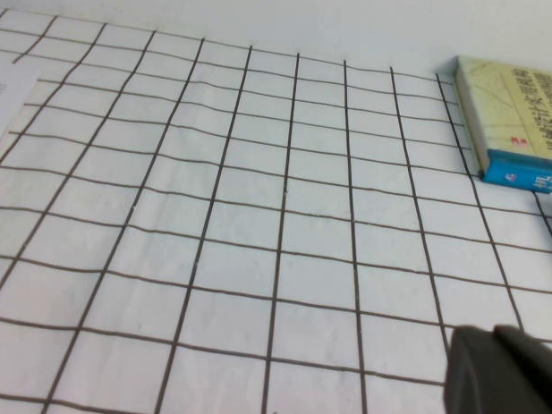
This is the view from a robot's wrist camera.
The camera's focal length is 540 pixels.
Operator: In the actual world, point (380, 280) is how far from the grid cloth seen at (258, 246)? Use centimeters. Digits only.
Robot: 7.8
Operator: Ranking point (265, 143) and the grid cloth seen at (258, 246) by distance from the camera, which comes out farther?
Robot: point (265, 143)
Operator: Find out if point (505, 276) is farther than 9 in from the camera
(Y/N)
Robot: Y.
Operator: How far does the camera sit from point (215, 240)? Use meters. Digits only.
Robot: 0.334
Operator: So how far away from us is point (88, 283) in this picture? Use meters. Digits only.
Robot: 0.294
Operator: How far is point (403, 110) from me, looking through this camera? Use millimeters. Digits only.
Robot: 495
